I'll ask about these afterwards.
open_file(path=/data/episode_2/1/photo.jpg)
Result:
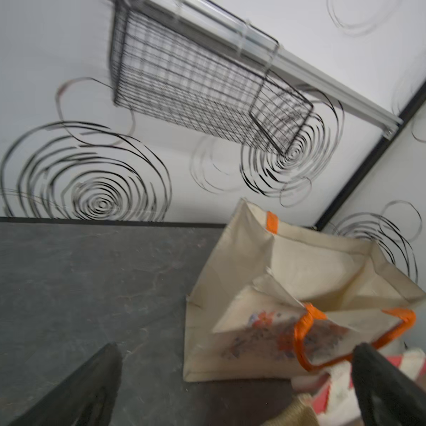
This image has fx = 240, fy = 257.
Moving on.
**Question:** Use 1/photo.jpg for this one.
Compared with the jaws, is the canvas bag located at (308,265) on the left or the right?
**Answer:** Right

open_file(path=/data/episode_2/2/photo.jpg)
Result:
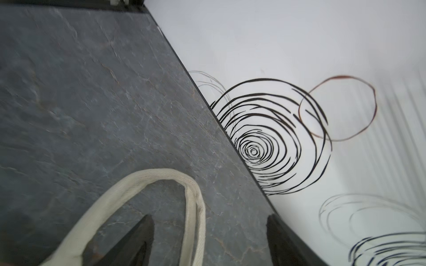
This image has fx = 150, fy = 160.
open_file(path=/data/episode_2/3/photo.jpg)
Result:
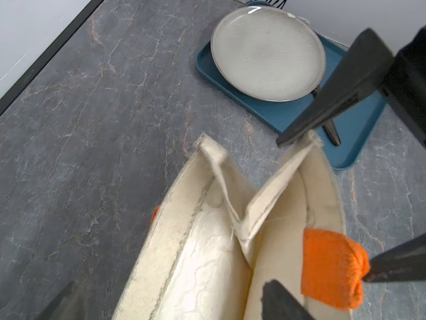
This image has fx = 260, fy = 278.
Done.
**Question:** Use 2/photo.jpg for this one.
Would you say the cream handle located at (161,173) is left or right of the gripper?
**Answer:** Left

